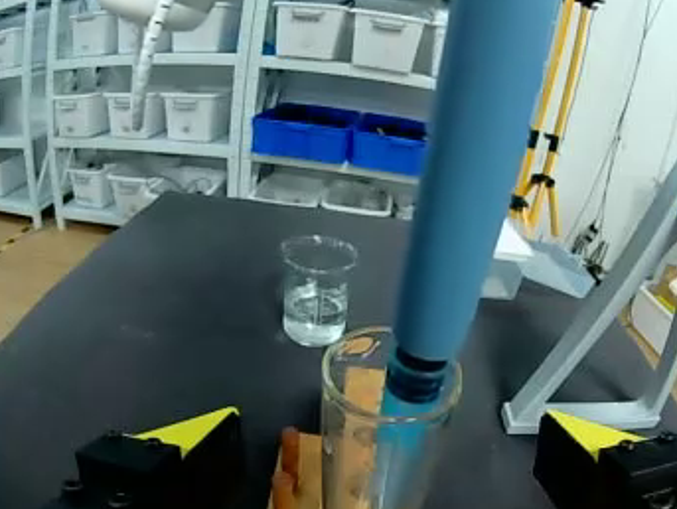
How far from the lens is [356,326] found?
1.330ft

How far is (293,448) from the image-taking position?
200 mm

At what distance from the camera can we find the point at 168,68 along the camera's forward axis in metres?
2.050

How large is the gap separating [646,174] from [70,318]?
2866 millimetres

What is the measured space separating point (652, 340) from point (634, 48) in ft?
5.504

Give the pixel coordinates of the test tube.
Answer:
(379,500)

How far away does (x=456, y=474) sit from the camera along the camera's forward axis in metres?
0.255

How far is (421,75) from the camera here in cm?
153.0

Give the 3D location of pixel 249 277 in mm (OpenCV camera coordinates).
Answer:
(-100, 25, 462)

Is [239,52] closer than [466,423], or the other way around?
[466,423]

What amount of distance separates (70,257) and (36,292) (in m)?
0.325

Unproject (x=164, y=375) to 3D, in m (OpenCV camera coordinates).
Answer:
(-0.146, 0.098, 0.314)

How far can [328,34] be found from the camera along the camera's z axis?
1.486 meters

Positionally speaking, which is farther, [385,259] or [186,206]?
[186,206]

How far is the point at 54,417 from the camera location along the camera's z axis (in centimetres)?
25.1

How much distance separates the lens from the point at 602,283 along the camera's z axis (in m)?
0.241

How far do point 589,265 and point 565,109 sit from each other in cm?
110.8

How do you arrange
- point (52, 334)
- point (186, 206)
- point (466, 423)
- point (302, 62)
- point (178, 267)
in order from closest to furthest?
point (466, 423) < point (52, 334) < point (178, 267) < point (186, 206) < point (302, 62)
